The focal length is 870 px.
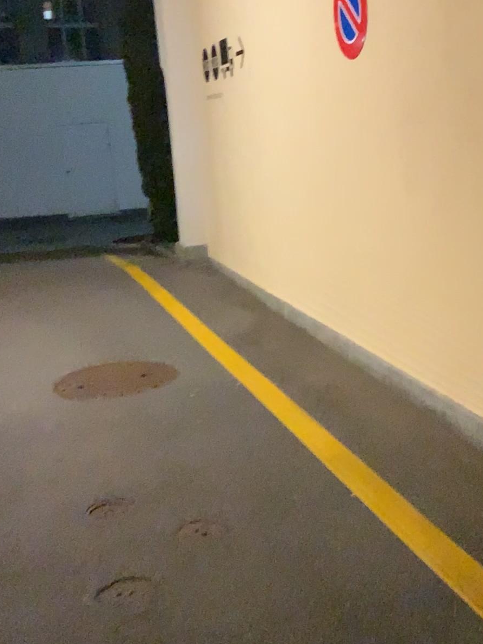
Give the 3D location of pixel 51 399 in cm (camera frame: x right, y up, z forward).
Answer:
(-107, -44, 496)

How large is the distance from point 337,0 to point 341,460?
8.57 ft

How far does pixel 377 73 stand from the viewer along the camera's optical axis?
443cm

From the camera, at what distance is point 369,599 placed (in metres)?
2.72

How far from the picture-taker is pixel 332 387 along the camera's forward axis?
15.5ft

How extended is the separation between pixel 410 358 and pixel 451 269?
0.75 m

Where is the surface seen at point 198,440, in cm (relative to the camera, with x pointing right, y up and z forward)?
(-20, -56, 416)

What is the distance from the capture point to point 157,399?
4.78 meters

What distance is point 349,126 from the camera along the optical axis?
16.2 feet

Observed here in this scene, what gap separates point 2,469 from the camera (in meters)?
4.04

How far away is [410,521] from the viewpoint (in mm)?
3178

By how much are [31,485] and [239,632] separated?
152 centimetres

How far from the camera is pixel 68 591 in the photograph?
9.64ft

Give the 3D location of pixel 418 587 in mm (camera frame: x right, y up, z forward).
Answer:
(557, -832, 2764)

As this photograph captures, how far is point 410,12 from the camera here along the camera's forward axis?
12.9ft
